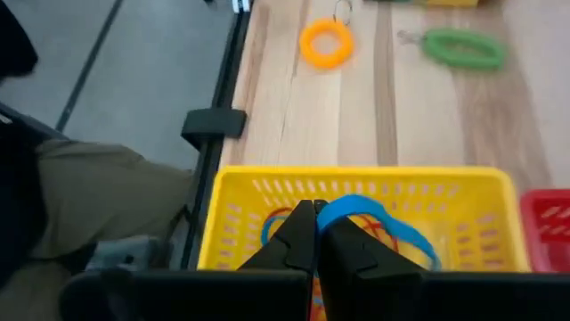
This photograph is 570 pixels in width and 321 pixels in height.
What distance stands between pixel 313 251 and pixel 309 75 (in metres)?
0.21

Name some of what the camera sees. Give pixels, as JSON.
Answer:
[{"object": "thin blue rubber band", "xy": [379, 216]}]

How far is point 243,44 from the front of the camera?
0.965 ft

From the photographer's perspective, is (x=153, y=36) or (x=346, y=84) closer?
(x=346, y=84)

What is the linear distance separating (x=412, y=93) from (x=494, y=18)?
0.10 meters

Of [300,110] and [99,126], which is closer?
[300,110]

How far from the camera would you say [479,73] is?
0.22 metres

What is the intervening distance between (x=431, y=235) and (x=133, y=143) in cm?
145.7

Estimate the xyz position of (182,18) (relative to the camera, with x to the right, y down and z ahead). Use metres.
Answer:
(-0.597, -0.829, 1.668)

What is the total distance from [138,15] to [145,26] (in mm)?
133

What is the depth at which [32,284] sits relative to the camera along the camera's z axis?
18.33 inches

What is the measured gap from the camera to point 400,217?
0.19 meters

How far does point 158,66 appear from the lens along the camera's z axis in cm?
155.7

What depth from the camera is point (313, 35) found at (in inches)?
10.70

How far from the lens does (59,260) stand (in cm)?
48.7

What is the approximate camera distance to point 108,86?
1587 mm

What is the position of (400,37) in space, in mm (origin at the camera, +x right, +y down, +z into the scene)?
(99, -107, 249)
